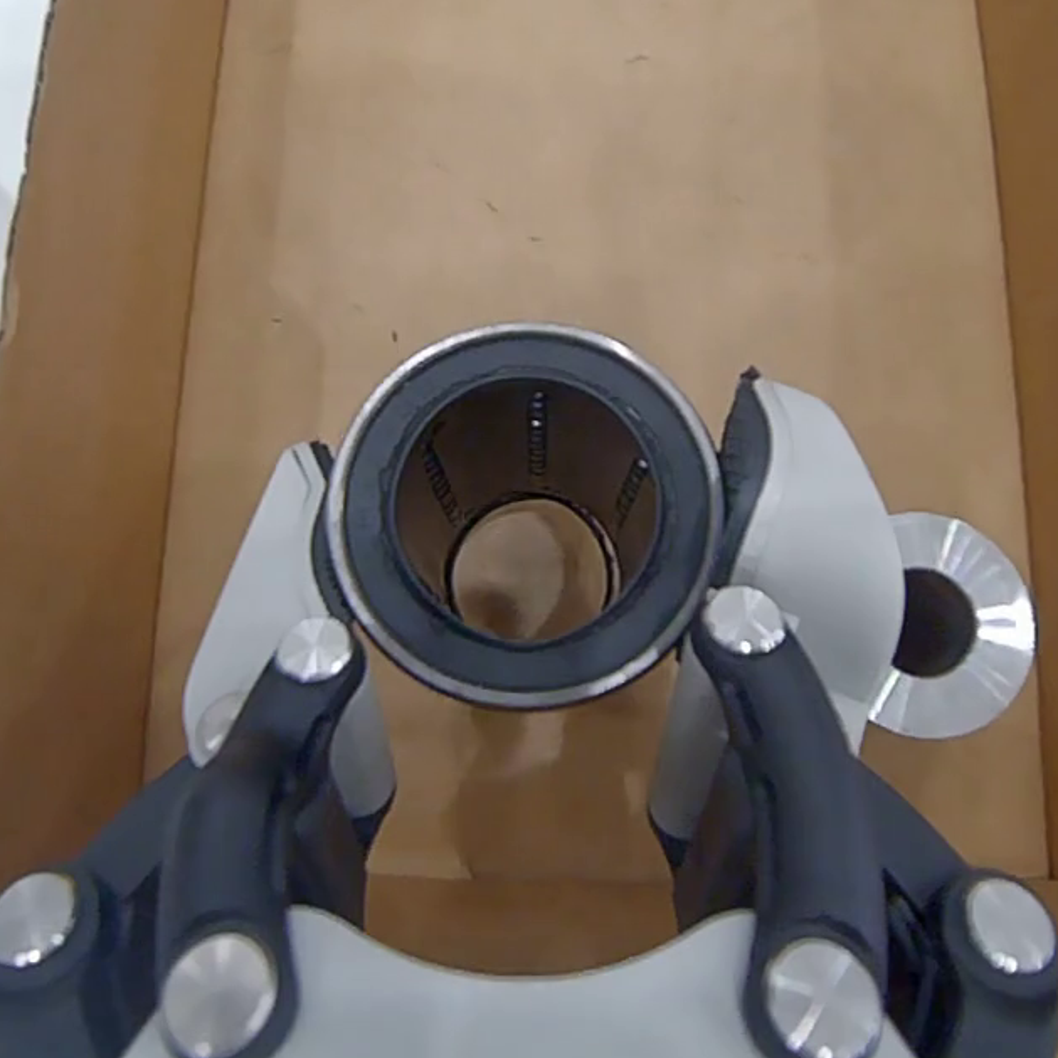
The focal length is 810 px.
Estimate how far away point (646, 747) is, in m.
0.18
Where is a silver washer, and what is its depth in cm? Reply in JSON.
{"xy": [988, 621], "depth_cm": 13.4}
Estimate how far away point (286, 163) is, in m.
0.20
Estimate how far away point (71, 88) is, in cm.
14.4
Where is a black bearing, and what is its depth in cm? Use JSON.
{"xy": [380, 530], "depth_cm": 10.4}
